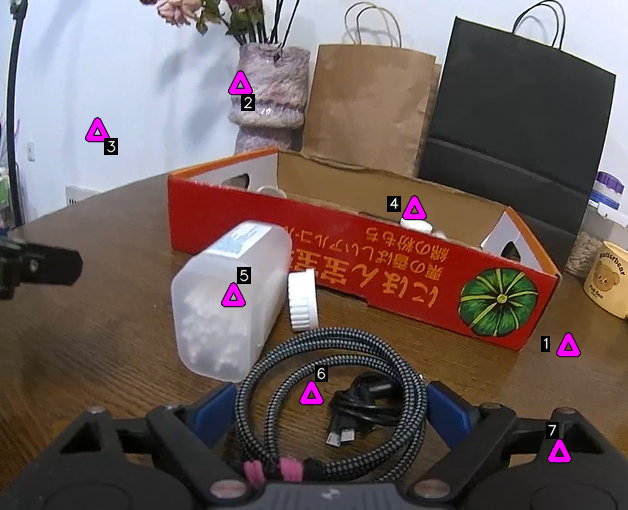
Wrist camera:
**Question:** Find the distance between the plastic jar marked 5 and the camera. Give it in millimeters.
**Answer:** 159 millimeters

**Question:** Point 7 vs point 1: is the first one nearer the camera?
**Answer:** Yes

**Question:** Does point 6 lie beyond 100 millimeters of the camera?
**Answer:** Yes

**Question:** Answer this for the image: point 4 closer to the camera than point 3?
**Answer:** Yes

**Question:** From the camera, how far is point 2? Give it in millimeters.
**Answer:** 530 millimeters

